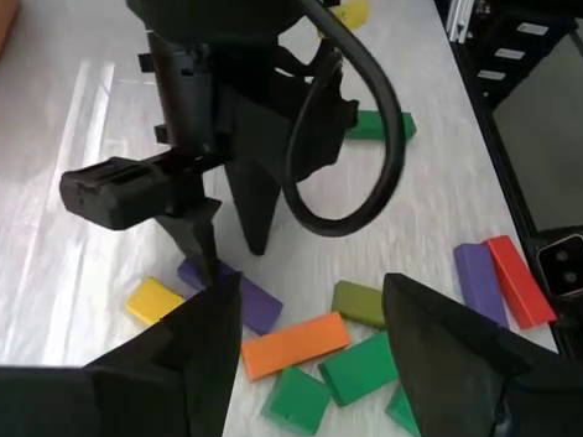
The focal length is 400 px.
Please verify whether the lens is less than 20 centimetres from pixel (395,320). yes
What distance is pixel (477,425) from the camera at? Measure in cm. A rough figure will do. 7 centimetres
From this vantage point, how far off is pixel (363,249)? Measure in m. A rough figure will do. 0.33 metres
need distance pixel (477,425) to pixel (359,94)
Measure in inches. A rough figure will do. 15 inches
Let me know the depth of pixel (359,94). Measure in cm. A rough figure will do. 42 centimetres
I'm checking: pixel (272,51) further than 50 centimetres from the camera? no
